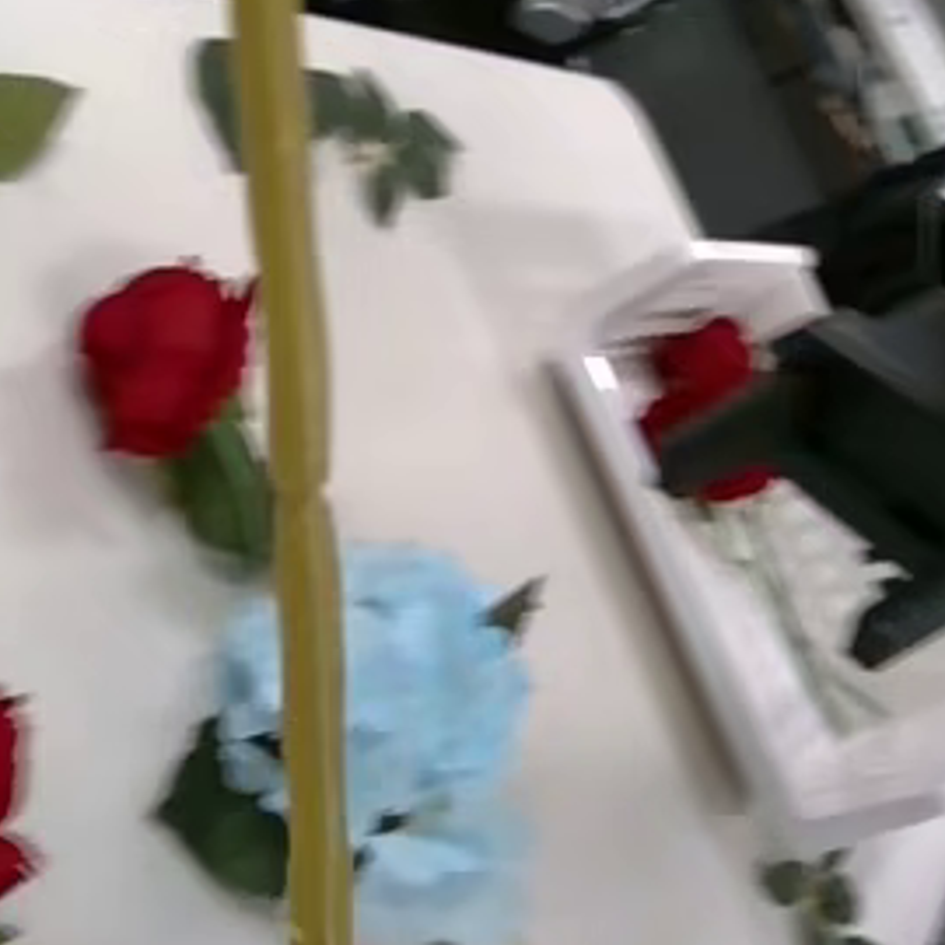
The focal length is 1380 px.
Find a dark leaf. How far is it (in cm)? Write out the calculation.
Position in the image: (239, 845)
Endpoints: (180, 764), (275, 898)
Apparent size = sqrt((275 - 180)^2 + (898 - 764)^2) = 164 px
Actual size: about 5.9 cm
Depth = focal length * actual size / apparent size = 1380 * 5.9 / 164 = 49.6 cm
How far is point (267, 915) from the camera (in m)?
0.508
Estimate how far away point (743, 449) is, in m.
0.478
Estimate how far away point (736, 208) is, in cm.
411.9
